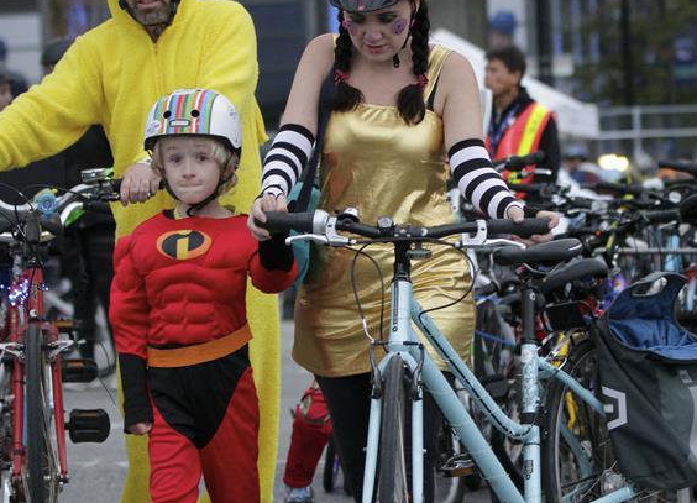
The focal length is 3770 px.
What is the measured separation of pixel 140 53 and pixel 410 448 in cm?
286

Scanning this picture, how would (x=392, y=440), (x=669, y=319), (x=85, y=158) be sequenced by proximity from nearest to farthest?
(x=392, y=440) < (x=669, y=319) < (x=85, y=158)

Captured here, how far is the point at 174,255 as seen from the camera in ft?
35.7

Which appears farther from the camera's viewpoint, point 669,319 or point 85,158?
point 85,158

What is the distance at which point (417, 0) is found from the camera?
36.1 feet

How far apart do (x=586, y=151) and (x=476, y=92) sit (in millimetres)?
50670

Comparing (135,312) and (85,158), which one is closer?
(135,312)

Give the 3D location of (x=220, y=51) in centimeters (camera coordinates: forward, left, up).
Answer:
(1230, 42, 65)

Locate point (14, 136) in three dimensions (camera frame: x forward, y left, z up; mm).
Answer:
(12244, 1083, 372)

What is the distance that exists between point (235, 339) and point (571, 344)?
1.04 metres

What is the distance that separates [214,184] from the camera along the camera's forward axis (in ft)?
36.6

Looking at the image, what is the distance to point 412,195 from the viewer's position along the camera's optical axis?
10883 millimetres

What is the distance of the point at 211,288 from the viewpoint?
1090 centimetres

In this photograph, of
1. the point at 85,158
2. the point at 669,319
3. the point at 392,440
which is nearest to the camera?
the point at 392,440

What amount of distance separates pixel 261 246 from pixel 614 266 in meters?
6.41

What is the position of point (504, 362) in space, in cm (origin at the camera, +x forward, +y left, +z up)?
(1658, -69, -49)

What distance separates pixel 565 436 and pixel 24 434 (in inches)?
77.5

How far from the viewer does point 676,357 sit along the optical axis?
1098 cm

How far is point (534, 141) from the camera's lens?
19861 millimetres

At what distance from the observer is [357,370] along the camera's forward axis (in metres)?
10.9

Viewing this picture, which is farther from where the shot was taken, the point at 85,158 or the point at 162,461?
the point at 85,158

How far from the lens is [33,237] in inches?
480

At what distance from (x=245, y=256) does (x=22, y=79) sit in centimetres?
1054
